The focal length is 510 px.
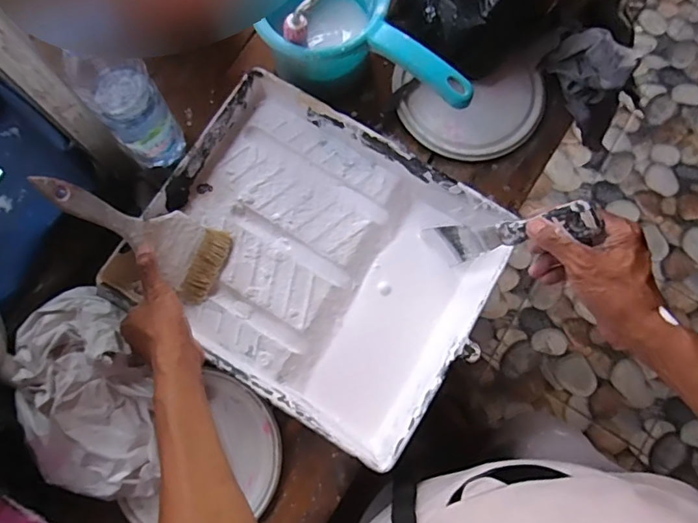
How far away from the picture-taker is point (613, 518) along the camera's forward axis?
30.8 cm

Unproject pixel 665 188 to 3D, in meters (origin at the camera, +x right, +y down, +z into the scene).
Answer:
(0.864, -0.200, 1.465)

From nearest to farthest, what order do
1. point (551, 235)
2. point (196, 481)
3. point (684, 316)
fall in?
1. point (196, 481)
2. point (551, 235)
3. point (684, 316)

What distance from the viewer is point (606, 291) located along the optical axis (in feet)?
1.306

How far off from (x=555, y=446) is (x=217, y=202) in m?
0.500

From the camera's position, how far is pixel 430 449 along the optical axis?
46.60 inches

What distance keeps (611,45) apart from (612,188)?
3.080 feet

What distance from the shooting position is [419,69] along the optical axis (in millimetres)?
506

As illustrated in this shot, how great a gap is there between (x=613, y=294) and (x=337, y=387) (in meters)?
0.284

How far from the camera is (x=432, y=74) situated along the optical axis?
19.97 inches

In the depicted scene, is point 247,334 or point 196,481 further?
point 247,334

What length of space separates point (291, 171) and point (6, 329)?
1.150ft

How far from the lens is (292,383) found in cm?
53.8

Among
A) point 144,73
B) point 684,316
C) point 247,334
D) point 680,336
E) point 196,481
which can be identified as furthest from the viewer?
point 684,316

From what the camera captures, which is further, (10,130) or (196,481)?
(10,130)

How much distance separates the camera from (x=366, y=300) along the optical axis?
570 millimetres

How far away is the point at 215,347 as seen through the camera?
52.2 cm

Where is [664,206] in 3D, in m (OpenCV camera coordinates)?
(0.850, -0.150, 1.446)

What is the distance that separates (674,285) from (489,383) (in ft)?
1.849

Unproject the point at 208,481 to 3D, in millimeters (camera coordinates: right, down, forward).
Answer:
(-98, 153, 346)

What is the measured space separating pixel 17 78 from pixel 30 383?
0.315 meters

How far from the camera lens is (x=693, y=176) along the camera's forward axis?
1.462 meters

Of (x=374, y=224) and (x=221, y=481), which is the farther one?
(x=374, y=224)
